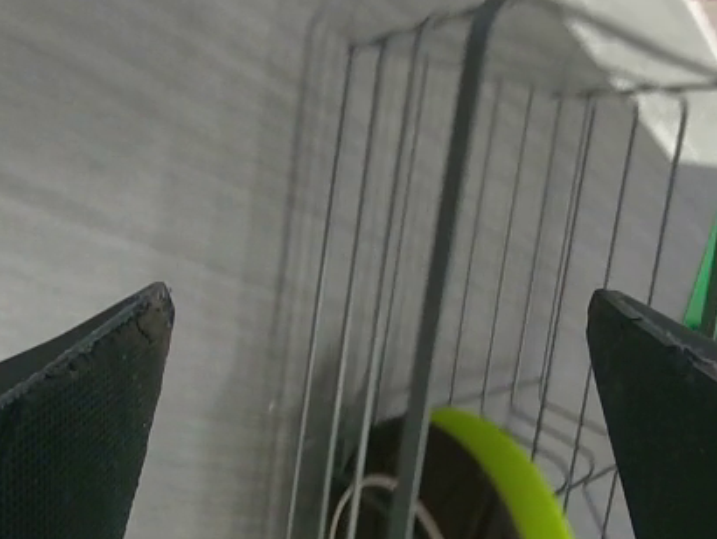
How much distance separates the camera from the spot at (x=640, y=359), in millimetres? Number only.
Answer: 118
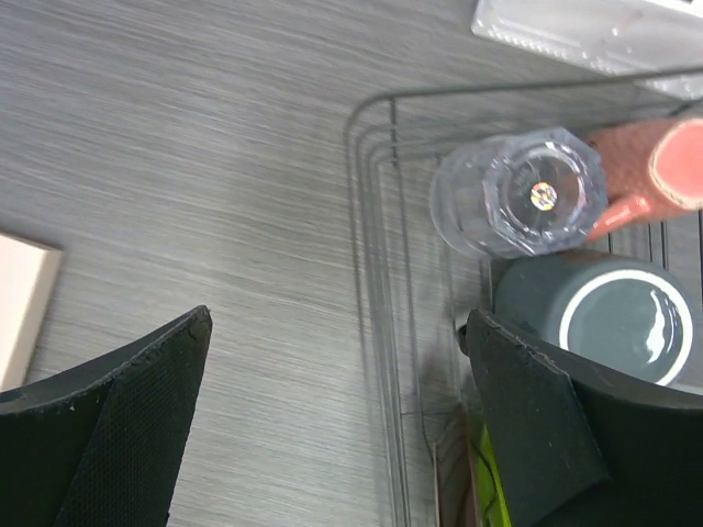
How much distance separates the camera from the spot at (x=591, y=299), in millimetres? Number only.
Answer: 227
